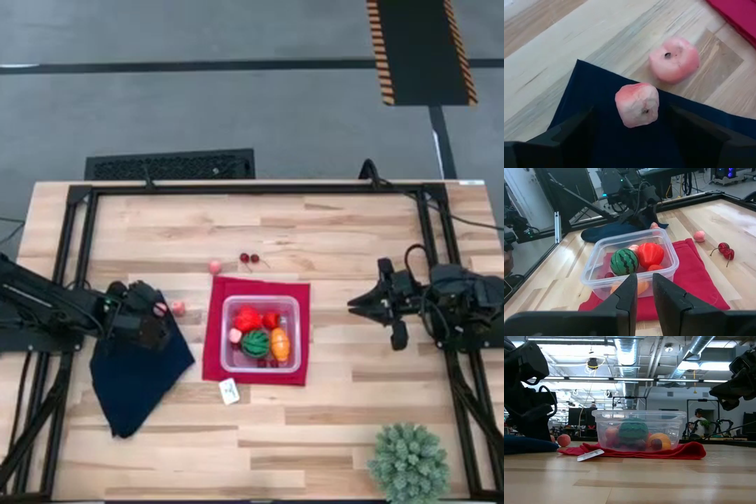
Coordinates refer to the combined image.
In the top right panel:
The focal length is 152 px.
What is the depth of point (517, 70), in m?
0.118
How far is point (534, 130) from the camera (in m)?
0.107
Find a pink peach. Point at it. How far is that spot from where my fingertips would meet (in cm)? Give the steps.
Where the fingertips would meet: at (630, 111), depth: about 11.0 cm
Pink peach: at (637, 105), depth: about 8.8 cm
Ahead = object depth - fingertip depth = 8.8 - 11.0 = -2.2 cm
Right of the fingertips: about 0.2 cm
Down from the fingertips: about -0.8 cm
Straight-line distance = sqrt(ahead^2 + right^2 + down^2) = sqrt((-2.2)^2 + 0.2^2 + (-0.8)^2) = 2.3 cm
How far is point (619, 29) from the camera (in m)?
0.129
